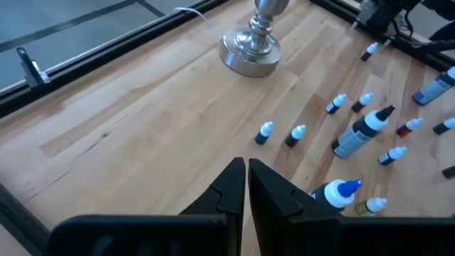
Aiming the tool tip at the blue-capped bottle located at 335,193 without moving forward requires 10.2 centimeters to the right and 9.0 centimeters down.
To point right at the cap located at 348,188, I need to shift 11.2 centimeters to the right and 8.0 centimeters down.
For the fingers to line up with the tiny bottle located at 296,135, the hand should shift 9.6 centimeters to the right.
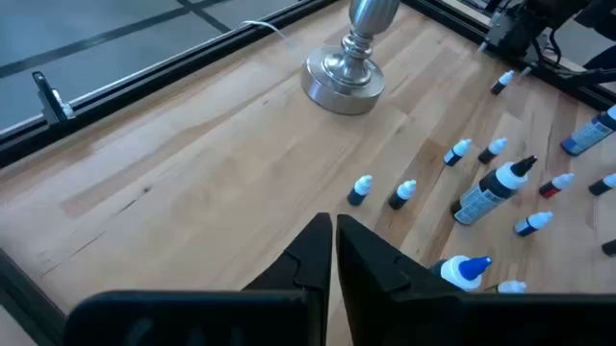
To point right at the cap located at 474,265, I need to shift 11.3 centimeters to the right and 8.9 centimeters down.
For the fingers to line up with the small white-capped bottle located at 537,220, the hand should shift 27.7 centimeters to the right.
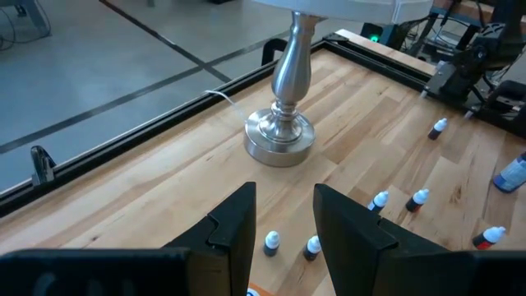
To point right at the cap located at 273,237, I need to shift 0.0 centimeters to the left and 16.1 centimeters down.
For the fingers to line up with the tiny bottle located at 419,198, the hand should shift 22.9 centimeters to the right.
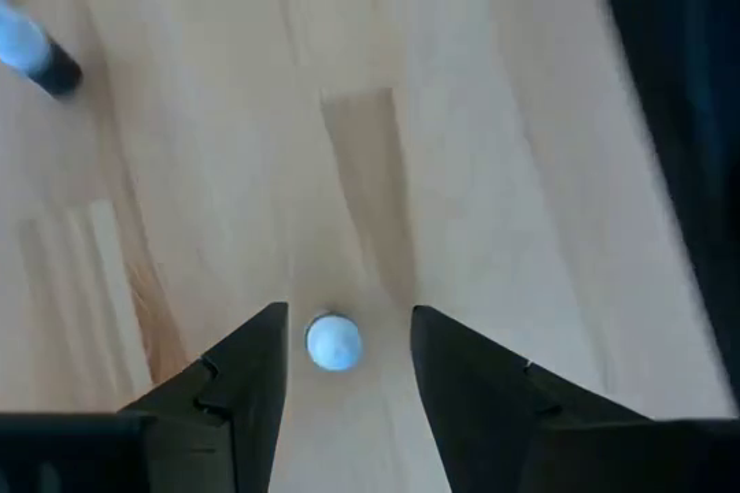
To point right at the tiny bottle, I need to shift 11.6 centimeters to the left and 7.3 centimeters up.
